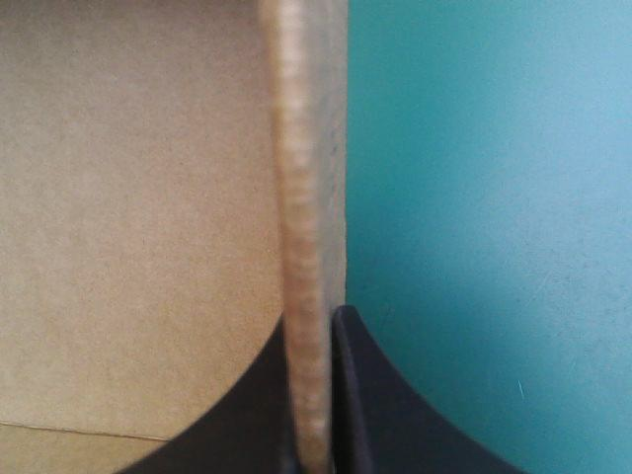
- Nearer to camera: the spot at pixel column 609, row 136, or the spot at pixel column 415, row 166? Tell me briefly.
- The spot at pixel column 609, row 136, by the look of it.
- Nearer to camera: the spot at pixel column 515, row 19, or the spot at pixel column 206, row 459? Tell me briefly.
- The spot at pixel column 206, row 459, by the look of it.
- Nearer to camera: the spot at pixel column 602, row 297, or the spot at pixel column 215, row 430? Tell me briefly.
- The spot at pixel column 215, row 430, by the look of it.
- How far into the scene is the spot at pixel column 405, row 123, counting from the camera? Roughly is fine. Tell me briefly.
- Maybe 0.41 m.
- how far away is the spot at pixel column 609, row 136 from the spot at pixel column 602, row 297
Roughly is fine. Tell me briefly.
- Approximately 0.11 m.
